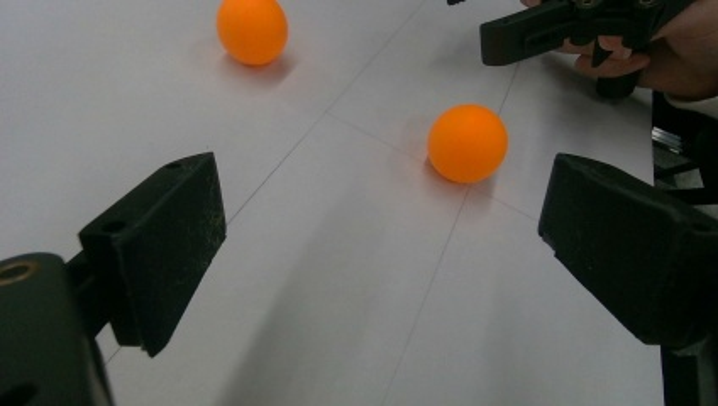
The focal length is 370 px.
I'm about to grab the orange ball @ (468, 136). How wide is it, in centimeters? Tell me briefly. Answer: The estimated width of the orange ball @ (468, 136) is 3.8 cm.
